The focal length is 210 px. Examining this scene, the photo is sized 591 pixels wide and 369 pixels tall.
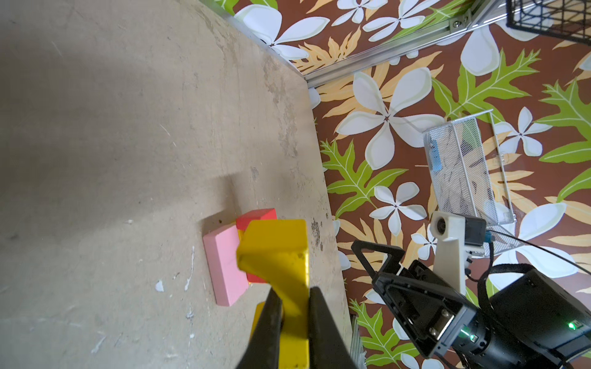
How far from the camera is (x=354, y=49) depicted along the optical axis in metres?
0.519

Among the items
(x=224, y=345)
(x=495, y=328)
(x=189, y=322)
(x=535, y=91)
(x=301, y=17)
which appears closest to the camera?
(x=189, y=322)

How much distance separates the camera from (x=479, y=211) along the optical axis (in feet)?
1.697

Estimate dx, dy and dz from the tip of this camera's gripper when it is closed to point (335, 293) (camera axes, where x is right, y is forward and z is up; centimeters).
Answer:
(10.4, 42.5, -21.0)

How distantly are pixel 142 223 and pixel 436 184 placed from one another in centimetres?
60.5

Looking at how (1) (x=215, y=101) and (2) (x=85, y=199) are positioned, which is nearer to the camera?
(2) (x=85, y=199)

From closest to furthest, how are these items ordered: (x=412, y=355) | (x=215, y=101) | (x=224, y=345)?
1. (x=224, y=345)
2. (x=215, y=101)
3. (x=412, y=355)

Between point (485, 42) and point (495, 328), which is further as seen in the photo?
point (485, 42)

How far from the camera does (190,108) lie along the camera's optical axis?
7.36 inches

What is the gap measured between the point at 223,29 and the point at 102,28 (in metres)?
0.149

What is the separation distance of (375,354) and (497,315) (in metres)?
0.607

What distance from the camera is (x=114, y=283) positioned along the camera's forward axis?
12.0 cm

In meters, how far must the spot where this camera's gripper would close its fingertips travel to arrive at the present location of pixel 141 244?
0.108

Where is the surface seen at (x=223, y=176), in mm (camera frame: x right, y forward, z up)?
(-73, 214, 5)

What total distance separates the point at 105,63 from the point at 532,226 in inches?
30.84

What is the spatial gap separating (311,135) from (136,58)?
0.412m

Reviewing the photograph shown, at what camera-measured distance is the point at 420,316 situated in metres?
0.212

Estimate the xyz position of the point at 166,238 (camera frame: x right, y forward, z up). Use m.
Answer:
(-0.093, 0.151, -0.039)

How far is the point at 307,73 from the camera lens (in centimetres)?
59.7

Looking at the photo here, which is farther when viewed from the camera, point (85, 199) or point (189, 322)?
point (189, 322)

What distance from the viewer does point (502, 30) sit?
461mm

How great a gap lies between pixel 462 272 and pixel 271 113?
32.0 centimetres

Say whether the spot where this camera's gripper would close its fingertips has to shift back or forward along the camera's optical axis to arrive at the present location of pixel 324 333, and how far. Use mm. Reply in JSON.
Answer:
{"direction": "back", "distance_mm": 27}

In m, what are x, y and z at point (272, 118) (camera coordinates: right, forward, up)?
(-0.036, 0.336, 0.097)

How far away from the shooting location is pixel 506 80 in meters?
0.468

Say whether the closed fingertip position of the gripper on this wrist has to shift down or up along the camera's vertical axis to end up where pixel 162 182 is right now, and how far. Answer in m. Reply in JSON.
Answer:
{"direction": "up", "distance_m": 0.051}

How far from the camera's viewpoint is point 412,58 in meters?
0.532
